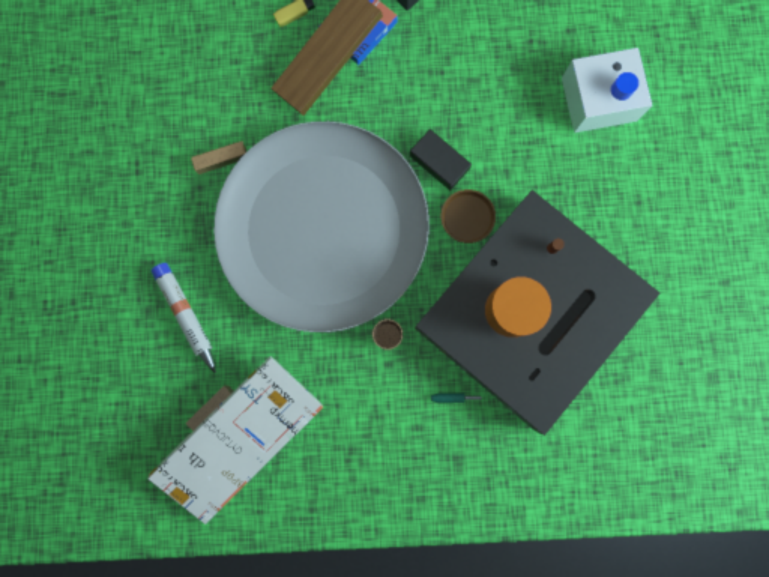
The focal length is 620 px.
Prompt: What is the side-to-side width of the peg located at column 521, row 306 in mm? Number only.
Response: 54

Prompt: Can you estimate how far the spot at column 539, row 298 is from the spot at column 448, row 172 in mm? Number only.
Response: 180

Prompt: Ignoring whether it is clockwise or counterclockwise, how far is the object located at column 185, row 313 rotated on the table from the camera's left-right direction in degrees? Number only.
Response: 60

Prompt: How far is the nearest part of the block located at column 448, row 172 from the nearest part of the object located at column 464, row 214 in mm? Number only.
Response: 6

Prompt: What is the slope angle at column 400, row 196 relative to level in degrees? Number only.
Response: 22

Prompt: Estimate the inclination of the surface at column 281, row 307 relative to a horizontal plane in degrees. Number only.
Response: 28

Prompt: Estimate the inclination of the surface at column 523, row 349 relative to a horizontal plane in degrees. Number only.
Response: 0

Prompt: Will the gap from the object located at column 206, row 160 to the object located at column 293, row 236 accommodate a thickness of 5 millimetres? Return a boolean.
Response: True

